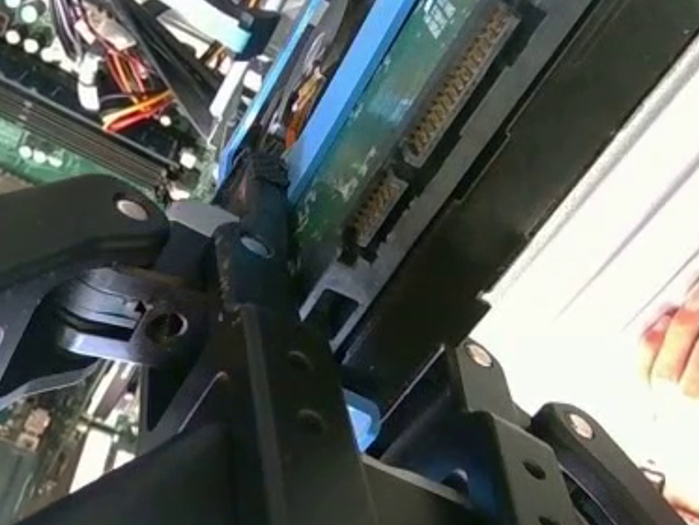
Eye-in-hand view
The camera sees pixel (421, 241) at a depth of 4.8 in.
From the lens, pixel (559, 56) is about 4.2 in away.
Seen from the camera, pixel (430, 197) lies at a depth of 4.7 in.
